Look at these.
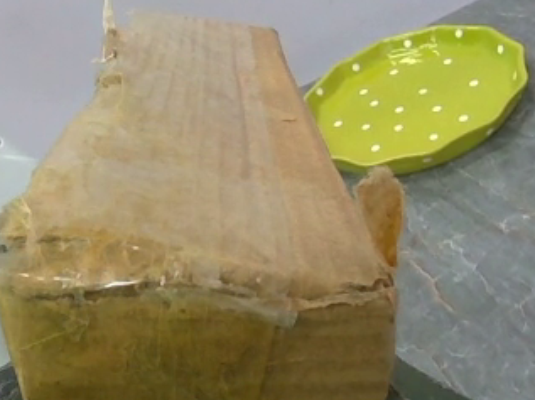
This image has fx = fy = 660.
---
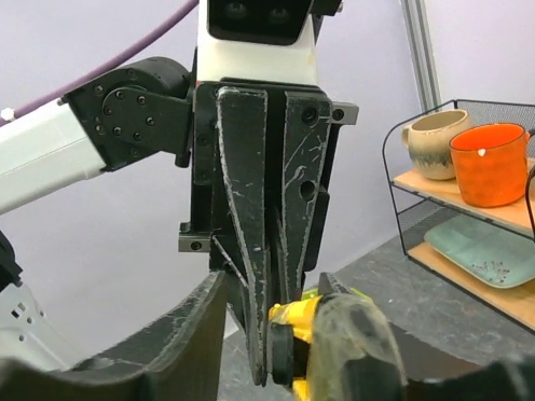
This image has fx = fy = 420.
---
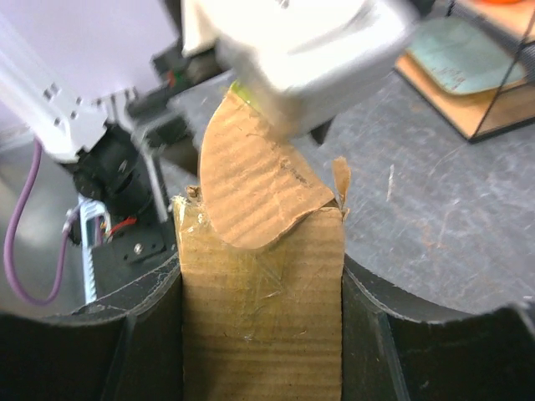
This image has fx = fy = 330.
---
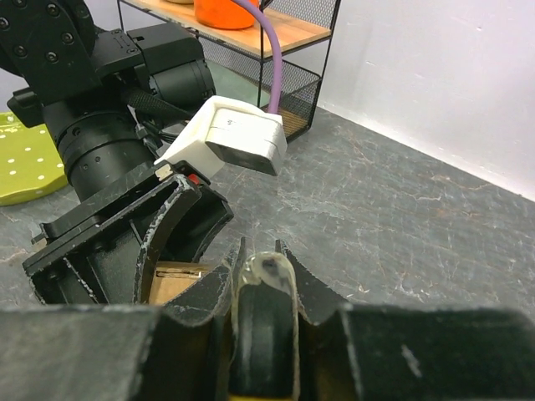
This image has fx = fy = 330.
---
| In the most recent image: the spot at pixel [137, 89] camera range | 228 millimeters. |
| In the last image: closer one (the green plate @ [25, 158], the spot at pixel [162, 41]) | The spot at pixel [162, 41]. |
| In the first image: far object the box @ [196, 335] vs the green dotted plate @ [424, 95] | The green dotted plate. |
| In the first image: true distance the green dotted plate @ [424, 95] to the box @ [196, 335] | 539 millimeters. |
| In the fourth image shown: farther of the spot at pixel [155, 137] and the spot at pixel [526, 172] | The spot at pixel [526, 172]. |
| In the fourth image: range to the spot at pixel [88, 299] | 172 millimeters. |
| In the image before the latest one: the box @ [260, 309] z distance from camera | 99 millimeters. |
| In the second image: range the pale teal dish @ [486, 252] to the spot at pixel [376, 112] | 352 millimeters. |
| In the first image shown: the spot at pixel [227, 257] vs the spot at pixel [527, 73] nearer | The spot at pixel [227, 257]. |
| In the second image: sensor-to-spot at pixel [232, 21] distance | 186 millimeters. |
